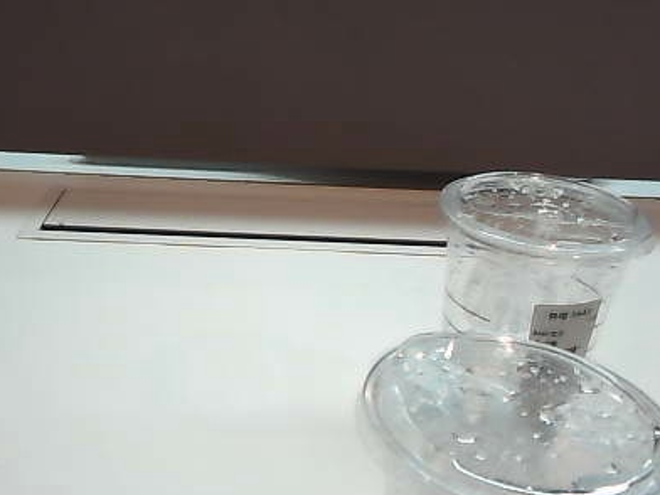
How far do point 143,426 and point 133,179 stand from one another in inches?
15.00

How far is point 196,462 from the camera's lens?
14.30 inches

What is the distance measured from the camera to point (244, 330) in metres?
0.481

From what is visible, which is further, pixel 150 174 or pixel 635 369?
pixel 150 174

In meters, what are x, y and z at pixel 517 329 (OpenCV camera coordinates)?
(0.087, 0.038, 0.362)

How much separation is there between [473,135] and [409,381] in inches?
20.54

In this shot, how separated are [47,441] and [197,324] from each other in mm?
138

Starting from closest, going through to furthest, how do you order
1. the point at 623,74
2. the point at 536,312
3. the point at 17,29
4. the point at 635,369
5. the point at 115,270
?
the point at 536,312
the point at 635,369
the point at 115,270
the point at 17,29
the point at 623,74

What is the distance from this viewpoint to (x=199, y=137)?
0.703 metres

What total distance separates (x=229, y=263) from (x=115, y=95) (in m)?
0.216

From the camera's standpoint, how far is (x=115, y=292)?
0.513 m

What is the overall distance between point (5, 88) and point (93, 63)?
0.082 metres

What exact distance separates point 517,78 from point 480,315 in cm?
39.8

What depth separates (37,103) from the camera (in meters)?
0.672

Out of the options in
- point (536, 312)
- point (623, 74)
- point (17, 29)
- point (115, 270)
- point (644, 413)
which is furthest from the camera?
point (623, 74)

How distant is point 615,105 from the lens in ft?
2.399

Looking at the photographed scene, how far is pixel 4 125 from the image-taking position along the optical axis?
2.225ft

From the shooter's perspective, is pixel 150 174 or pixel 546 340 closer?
pixel 546 340

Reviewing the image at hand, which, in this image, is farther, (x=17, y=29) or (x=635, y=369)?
(x=17, y=29)

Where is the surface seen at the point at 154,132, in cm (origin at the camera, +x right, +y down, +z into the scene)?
(-16.2, -10.6, 69.6)

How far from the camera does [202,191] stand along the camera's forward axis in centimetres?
70.5

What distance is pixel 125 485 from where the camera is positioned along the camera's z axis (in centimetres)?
34.5

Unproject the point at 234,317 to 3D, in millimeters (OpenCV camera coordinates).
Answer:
(-62, 46, 496)
